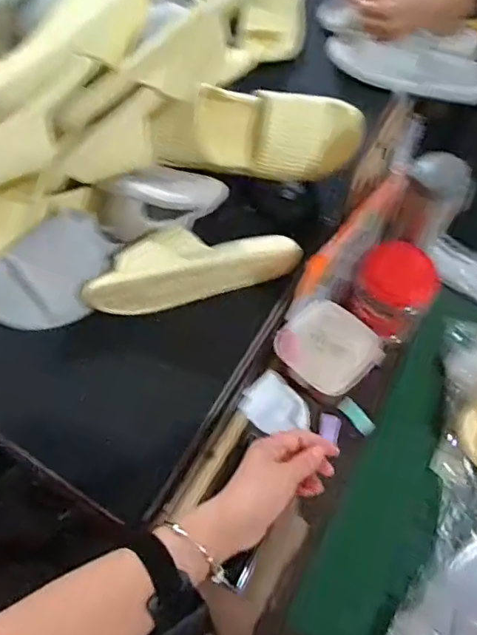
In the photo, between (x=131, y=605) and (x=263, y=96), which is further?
(x=263, y=96)

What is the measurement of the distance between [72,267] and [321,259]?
30.3 cm

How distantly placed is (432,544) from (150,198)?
495 mm

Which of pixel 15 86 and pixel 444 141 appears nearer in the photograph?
pixel 15 86

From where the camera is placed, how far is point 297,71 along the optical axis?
85.6 cm

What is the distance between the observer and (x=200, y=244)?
0.567 metres

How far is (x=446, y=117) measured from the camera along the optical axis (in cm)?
94.4

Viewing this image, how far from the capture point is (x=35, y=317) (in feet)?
2.022

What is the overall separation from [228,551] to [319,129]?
496 mm

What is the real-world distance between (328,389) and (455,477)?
17.9cm

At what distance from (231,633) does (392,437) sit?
0.330 m

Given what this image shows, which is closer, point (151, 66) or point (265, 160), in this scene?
point (151, 66)

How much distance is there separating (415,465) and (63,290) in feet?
1.699

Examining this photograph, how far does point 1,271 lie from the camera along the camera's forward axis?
0.585m

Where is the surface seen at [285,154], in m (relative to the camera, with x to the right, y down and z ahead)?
(0.061, -0.213, 0.653)

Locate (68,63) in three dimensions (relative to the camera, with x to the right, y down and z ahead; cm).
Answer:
(-18.2, -27.2, 52.2)

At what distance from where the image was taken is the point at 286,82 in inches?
33.86

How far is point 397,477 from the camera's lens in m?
0.712

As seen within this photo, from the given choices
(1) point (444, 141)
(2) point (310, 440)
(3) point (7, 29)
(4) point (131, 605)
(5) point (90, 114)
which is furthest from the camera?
(1) point (444, 141)

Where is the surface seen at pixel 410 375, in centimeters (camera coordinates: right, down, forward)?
(24.6, 8.0, 74.3)

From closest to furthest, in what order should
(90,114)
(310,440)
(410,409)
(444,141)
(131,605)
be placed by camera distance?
(131,605) < (310,440) < (90,114) < (410,409) < (444,141)

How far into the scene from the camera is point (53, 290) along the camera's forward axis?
2.027ft

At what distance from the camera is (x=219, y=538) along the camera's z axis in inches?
16.04
